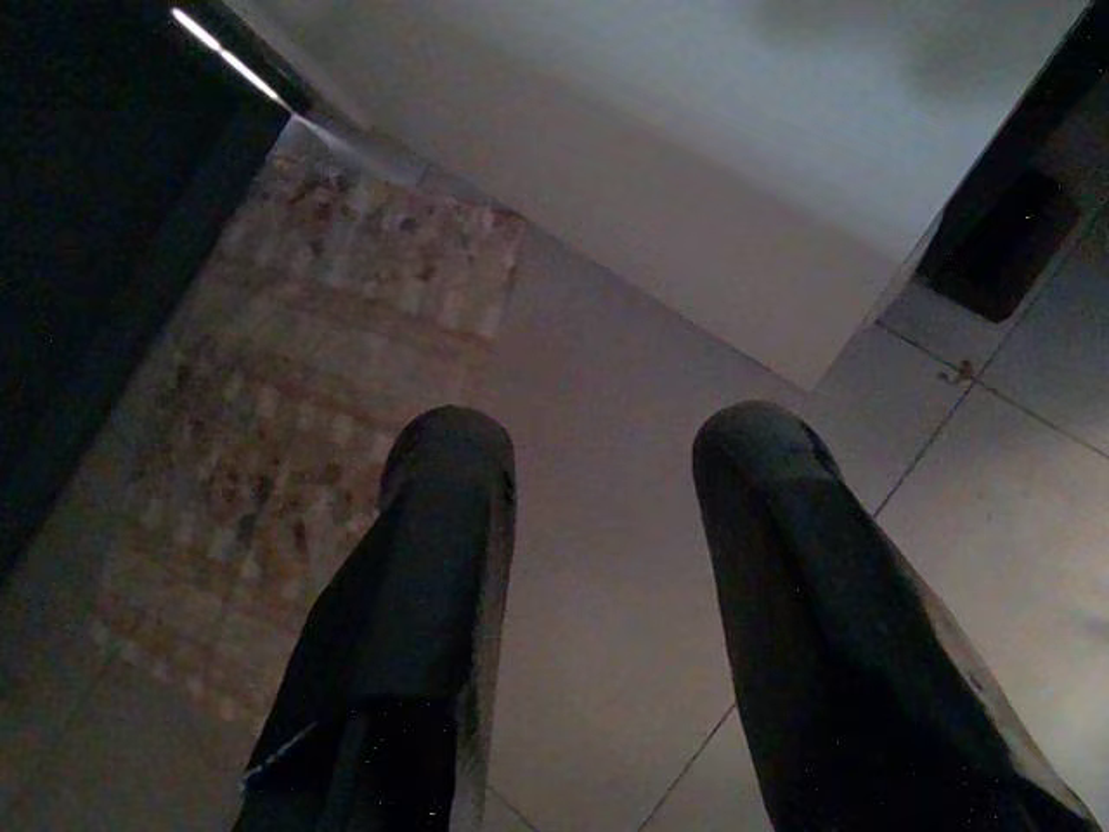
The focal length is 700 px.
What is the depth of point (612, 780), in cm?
63.3
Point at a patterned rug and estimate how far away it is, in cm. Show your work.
Pixel: (340, 312)
Edges: (132, 662), (419, 194)
Size in the image = sqrt((419 - 132)^2 + (662 - 194)^2) = 549 px
Actual size ≈ 62.1 cm
Depth = focal length * actual size / size in the image = 700 * 62.1 / 549 = 79.2 cm
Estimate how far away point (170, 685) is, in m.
0.772
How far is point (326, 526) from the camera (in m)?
0.737
